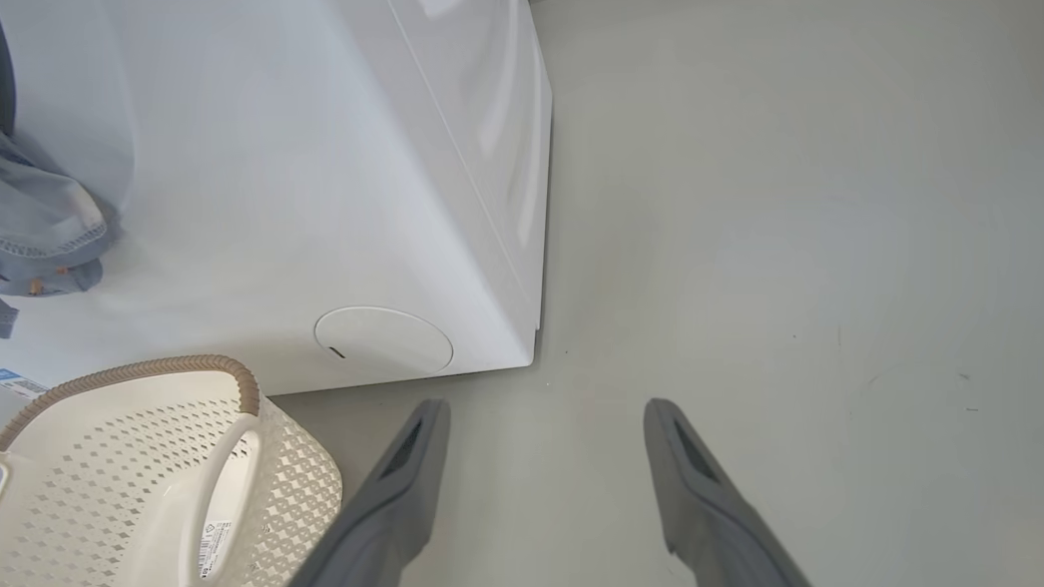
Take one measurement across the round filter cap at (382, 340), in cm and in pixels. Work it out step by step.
Actual size ≈ 10.3 cm
Edge pixels: (316, 324), (451, 357)
Size in the image = √((451 - 316)² + (357 - 324)²) = 139 px
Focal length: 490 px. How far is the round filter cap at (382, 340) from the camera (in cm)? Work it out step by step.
Depth = focal length × actual size / size in the image = 490 × 10.3 / 139 = 36.3 cm
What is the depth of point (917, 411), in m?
0.312
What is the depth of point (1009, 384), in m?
0.302
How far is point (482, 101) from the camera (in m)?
0.343
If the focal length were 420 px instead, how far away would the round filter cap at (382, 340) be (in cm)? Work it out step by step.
Depth = focal length × actual size / size in the image = 420 × 10.3 / 139 = 31.1 cm
